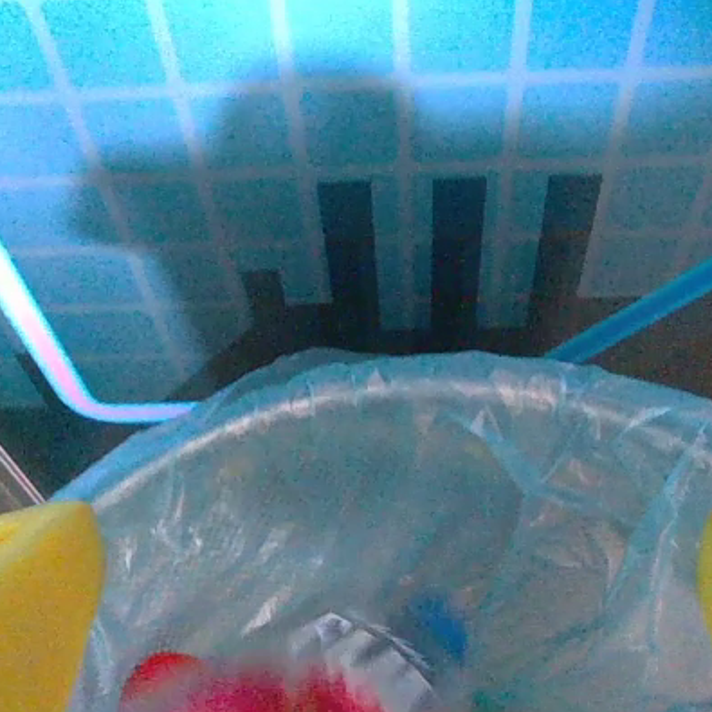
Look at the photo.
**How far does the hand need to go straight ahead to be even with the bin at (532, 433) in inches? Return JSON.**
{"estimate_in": 3.7}

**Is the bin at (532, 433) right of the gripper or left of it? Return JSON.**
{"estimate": "right"}

